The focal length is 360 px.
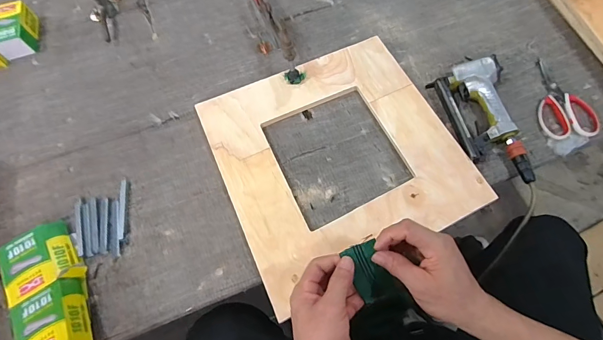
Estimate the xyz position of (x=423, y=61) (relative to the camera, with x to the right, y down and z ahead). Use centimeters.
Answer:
(25.5, -22.3, 72.4)

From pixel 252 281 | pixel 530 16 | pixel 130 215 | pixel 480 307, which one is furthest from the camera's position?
pixel 530 16

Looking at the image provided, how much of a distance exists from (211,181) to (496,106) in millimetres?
538

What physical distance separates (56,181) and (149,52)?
0.326 metres

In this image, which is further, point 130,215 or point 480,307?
point 130,215

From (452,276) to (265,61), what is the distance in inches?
23.08

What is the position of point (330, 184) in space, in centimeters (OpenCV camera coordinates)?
(5.5, 2.5, 64.2)

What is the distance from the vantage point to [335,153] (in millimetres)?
667

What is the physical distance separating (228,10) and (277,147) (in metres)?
0.391

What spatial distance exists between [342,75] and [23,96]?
2.189ft

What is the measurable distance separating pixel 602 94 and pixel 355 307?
628 millimetres

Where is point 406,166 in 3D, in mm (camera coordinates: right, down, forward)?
(189, -6, 627)

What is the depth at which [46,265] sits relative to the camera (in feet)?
2.046

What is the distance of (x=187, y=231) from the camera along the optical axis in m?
0.641

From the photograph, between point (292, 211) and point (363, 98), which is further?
point (363, 98)

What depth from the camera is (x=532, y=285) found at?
528mm

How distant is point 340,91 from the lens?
71.4 cm

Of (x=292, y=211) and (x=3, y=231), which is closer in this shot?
(x=292, y=211)

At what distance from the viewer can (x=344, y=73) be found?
0.726m

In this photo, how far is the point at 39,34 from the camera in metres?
0.900

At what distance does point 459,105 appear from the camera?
2.187ft

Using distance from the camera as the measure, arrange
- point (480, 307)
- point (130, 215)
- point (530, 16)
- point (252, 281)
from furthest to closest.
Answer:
1. point (530, 16)
2. point (130, 215)
3. point (252, 281)
4. point (480, 307)

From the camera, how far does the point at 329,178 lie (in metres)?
0.647
